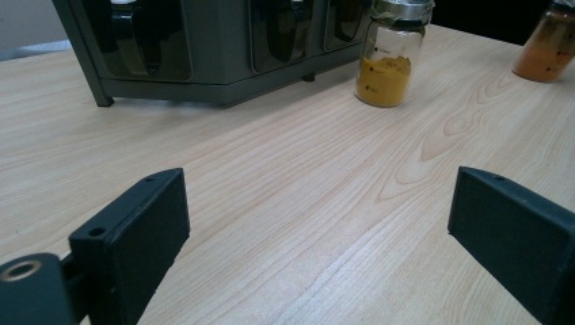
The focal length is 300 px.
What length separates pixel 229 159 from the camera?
0.822ft

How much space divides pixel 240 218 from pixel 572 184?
10.64 inches

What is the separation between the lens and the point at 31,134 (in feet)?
0.878

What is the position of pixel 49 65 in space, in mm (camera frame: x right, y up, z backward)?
(-326, 134, -400)

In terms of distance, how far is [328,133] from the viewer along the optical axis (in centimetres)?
28.9

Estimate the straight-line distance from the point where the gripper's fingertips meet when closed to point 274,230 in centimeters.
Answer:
8.8

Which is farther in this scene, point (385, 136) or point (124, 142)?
point (385, 136)

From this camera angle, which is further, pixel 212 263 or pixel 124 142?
pixel 124 142

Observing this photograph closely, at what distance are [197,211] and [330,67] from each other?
0.971ft

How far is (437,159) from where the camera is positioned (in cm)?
26.2

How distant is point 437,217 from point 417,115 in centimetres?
15.6

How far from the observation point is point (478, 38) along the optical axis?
2.011 feet

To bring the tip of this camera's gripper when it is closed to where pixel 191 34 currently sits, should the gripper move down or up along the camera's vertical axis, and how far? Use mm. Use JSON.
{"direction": "up", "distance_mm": 122}

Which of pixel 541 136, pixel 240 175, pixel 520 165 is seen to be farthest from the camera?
pixel 541 136

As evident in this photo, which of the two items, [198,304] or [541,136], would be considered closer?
[198,304]

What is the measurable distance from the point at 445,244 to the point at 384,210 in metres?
0.043

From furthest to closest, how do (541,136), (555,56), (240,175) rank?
1. (555,56)
2. (541,136)
3. (240,175)

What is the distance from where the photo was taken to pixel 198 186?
22.3 cm

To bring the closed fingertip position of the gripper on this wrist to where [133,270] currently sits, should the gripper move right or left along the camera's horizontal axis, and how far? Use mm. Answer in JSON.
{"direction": "left", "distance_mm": 44}

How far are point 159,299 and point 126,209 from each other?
0.107 meters

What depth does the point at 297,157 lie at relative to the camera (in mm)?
257

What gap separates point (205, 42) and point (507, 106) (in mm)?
356

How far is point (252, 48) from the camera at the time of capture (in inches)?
11.45

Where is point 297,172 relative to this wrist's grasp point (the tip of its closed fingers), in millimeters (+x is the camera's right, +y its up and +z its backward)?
(-1, 0, -126)

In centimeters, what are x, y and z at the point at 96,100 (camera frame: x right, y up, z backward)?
(-20.1, 6.6, -30.8)

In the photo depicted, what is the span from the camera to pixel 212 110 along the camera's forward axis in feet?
1.043

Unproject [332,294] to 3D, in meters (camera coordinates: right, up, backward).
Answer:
(0.025, -0.071, -0.159)
